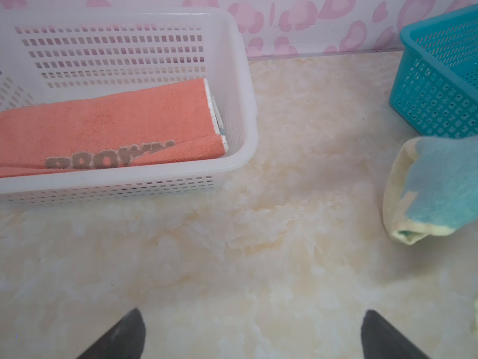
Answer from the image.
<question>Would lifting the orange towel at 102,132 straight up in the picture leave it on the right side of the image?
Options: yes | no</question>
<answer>no</answer>
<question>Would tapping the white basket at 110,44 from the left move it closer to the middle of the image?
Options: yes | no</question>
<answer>yes</answer>
